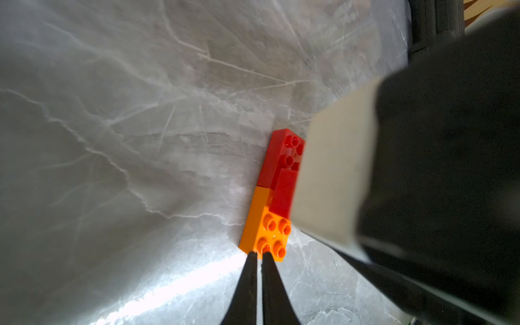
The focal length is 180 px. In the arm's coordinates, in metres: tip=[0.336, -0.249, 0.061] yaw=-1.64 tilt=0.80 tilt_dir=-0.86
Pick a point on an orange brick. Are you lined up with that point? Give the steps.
Orange brick: pixel (266, 233)
Spot straight below the gripper: (219, 237)
Error right in the image ≈ 0.029 m
Error up in the image ≈ 0.002 m
Image right, in the arm's axes = (cos(yaw), sin(yaw)) = (cos(-1.64), sin(-1.64)) = (-0.069, -0.998)
Image up, in the arm's axes = (-sin(yaw), cos(yaw)) = (0.998, -0.069)
Move = error right × image right + error up × image up = 0.029 × (-0.069, -0.998) + 0.002 × (0.998, -0.069) = (0.000, -0.029) m
New position = tip + move = (0.336, -0.249) + (0.000, -0.029) = (0.336, -0.278) m
Distance to move = √(0.000² + (-0.029)²) = 0.029 m
Lined up (within 0.02 m)? 0.029 ≥ 0.02, so no
